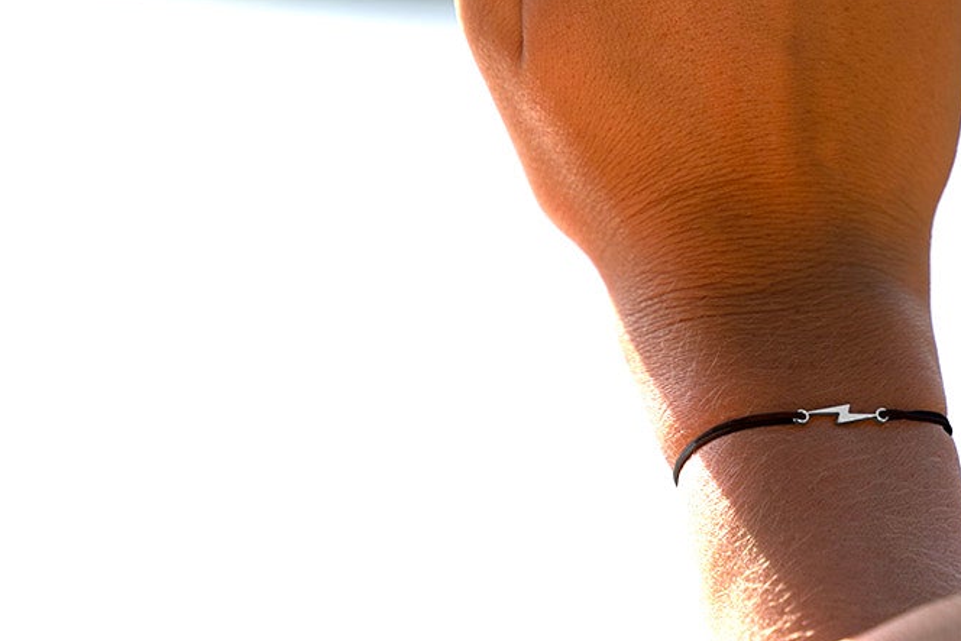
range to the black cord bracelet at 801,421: 0.687 m
